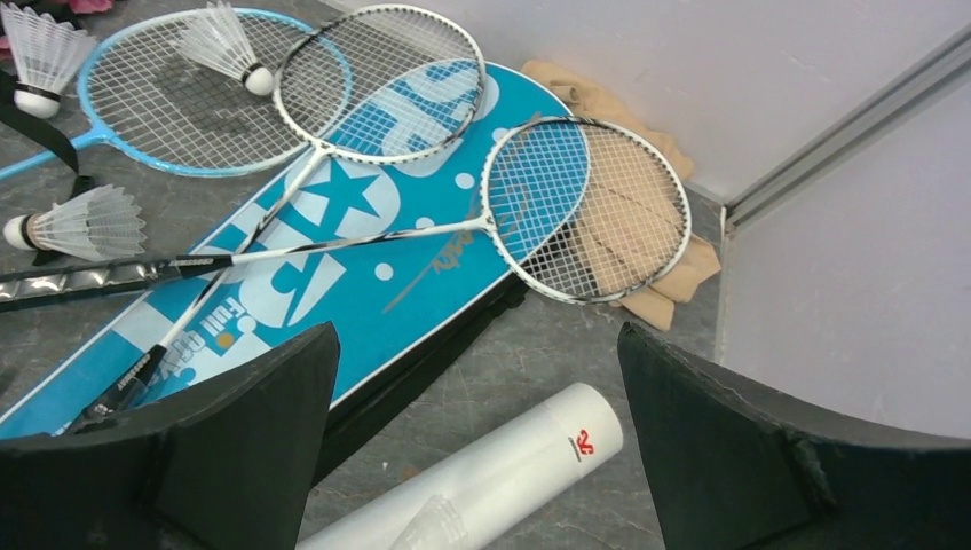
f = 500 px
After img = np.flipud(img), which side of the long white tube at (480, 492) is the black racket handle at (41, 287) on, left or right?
left
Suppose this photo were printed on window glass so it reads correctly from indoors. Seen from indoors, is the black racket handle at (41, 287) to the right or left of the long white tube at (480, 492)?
left
